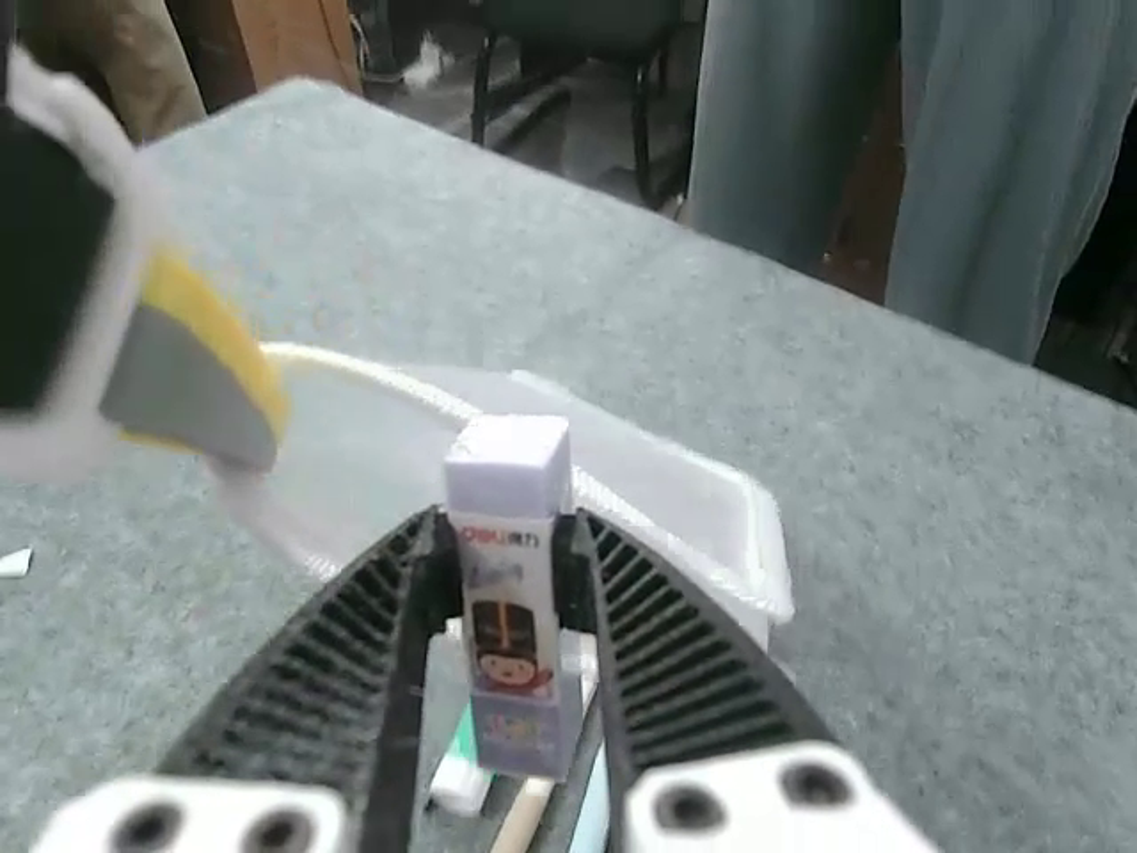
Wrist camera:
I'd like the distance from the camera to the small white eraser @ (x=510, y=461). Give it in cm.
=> approximately 12.8 centimetres
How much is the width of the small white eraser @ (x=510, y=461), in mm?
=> approximately 21 millimetres
